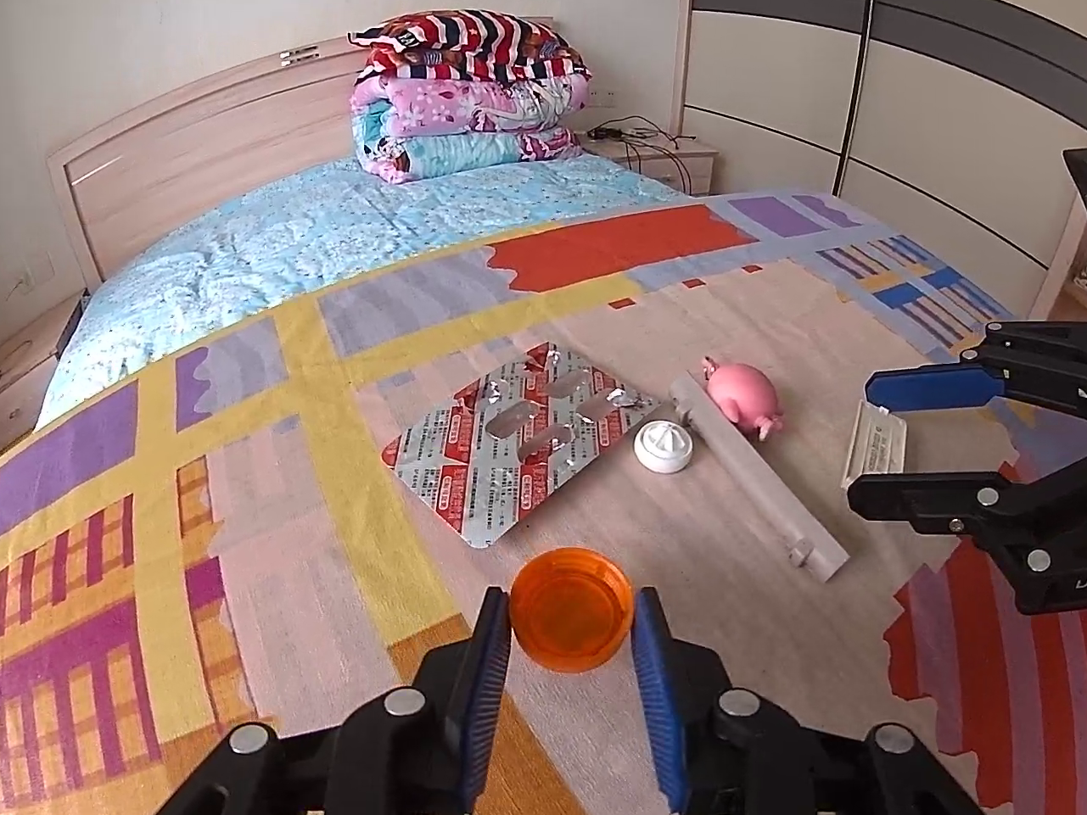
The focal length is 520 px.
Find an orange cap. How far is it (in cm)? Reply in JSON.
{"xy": [572, 610], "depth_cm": 12.1}
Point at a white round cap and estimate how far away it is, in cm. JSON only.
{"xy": [665, 447], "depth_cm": 18.4}
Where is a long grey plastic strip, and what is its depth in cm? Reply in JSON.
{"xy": [759, 481], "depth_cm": 17.2}
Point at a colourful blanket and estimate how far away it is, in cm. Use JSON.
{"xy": [216, 489], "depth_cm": 17.2}
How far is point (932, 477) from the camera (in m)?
0.130
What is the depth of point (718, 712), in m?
0.075
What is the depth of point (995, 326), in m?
0.161
